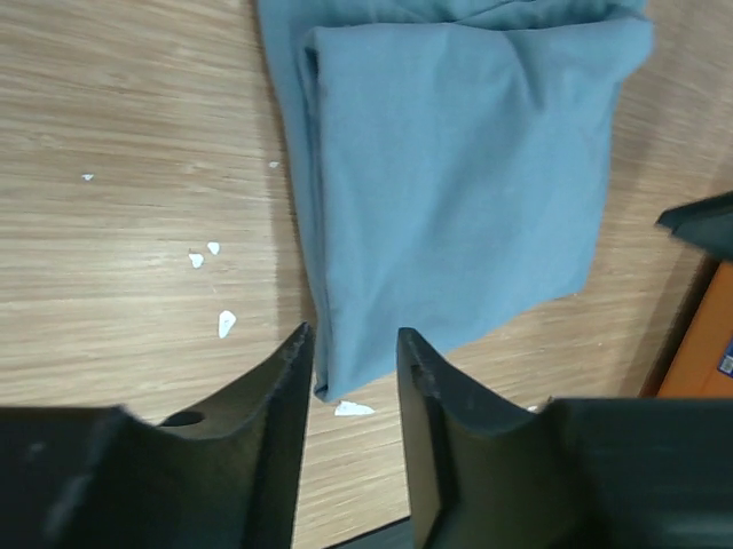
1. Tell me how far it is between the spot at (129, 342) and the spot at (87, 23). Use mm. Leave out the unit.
140
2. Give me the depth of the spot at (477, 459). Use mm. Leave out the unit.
50
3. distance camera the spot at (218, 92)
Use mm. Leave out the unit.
199
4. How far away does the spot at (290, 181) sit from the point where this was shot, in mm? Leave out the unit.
232
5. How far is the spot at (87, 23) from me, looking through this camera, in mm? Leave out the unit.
167
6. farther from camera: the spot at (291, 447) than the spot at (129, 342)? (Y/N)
N
